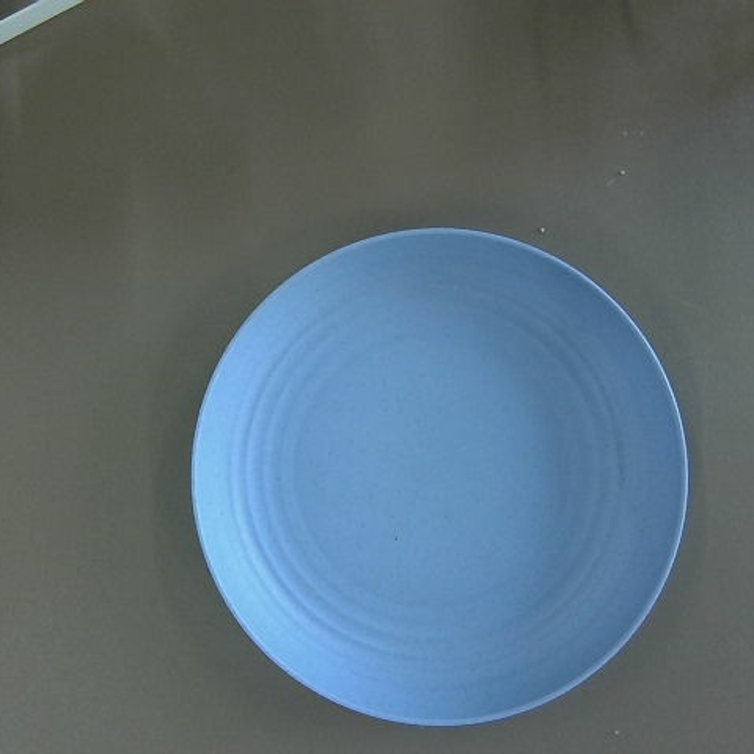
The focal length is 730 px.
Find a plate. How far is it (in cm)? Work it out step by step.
Location: (439, 479)
Endpoints: (192, 476), (688, 476)
Apparent size = 688 - 192 = 496 px
True size ≈ 23.0 cm
Distance = focal length × true size / apparent size = 730 × 23.0 / 496 = 33.9 cm
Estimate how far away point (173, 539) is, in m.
0.363
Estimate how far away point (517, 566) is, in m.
0.353
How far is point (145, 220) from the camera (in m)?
0.366
